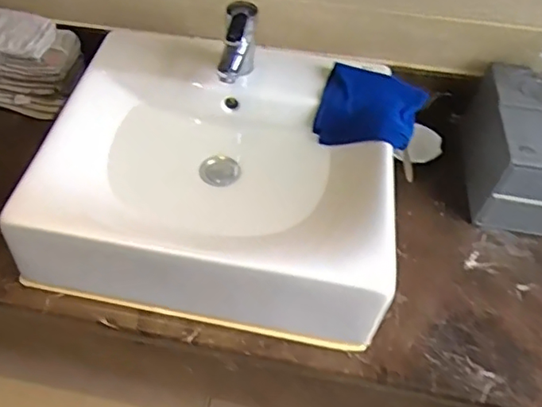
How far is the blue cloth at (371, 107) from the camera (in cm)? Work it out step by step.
Edges: (320, 101), (414, 125)
Real size ≈ 14.3 cm
Size in the image = √((414 - 320)² + (125 - 101)²) = 97 px
Focal length ≈ 540 px
Distance = focal length · real size / size in the image = 540 · 14.3 / 97 = 79.6 cm
